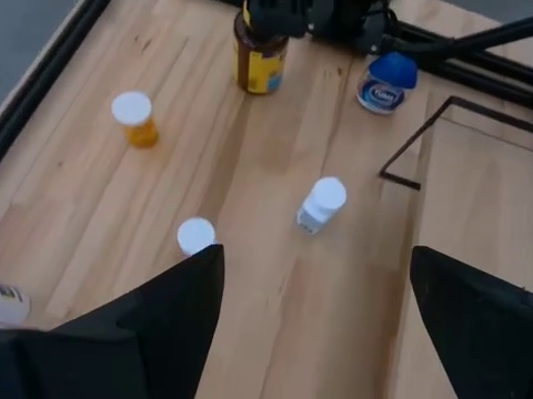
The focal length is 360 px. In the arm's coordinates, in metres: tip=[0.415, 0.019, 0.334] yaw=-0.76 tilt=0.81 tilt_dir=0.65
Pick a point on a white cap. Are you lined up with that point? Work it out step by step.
White cap: at (131, 109)
Where the gripper would land if it went straight down: (252, 344)
Error right in the picture ~ -0.161 m
Error up in the picture ~ 0.253 m
Picture right, in the arm's axes = (cos(yaw), sin(yaw)) = (cos(-0.76), sin(-0.76)) = (0.725, -0.689)
Picture up, in the arm's axes = (-sin(yaw), cos(yaw)) = (0.689, 0.725)
Move = error right * picture right + error up * picture up = -0.161 * (0.725, -0.689) + 0.253 * (0.689, 0.725) = (0.058, 0.294) m
New position = tip + move = (0.415, 0.019) + (0.058, 0.294) = (0.473, 0.313) m
Distance to move = sqrt(0.058**2 + 0.294**2) = 0.300 m
Lined up (within 0.02 m)? 0.300 >= 0.02, so no
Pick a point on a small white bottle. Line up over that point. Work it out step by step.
Small white bottle: at (324, 201)
Where the gripper would land if it went straight down: (252, 344)
Error right in the picture ~ 0.069 m
Error up in the picture ~ 0.145 m
Picture right, in the arm's axes = (cos(yaw), sin(yaw)) = (cos(-0.76), sin(-0.76)) = (0.725, -0.689)
Picture up, in the arm's axes = (-sin(yaw), cos(yaw)) = (0.689, 0.725)
Move = error right * picture right + error up * picture up = 0.069 * (0.725, -0.689) + 0.145 * (0.689, 0.725) = (0.150, 0.058) m
New position = tip + move = (0.415, 0.019) + (0.150, 0.058) = (0.565, 0.077) m
Distance to move = sqrt(0.150**2 + 0.058**2) = 0.161 m
Already lined up (within 0.02 m)? 0.161 >= 0.02, so no
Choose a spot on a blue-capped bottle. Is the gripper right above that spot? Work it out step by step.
Blue-capped bottle: at (389, 82)
Where the gripper would land if it went straight down: (252, 344)
Error right in the picture ~ 0.168 m
Error up in the picture ~ 0.335 m
Picture right, in the arm's axes = (cos(yaw), sin(yaw)) = (cos(-0.76), sin(-0.76)) = (0.725, -0.689)
Picture up, in the arm's axes = (-sin(yaw), cos(yaw)) = (0.689, 0.725)
Move = error right * picture right + error up * picture up = 0.168 * (0.725, -0.689) + 0.335 * (0.689, 0.725) = (0.353, 0.127) m
New position = tip + move = (0.415, 0.019) + (0.353, 0.127) = (0.768, 0.146) m
Distance to move = sqrt(0.353**2 + 0.127**2) = 0.375 m
Lined up (within 0.02 m)? 0.375 >= 0.02, so no
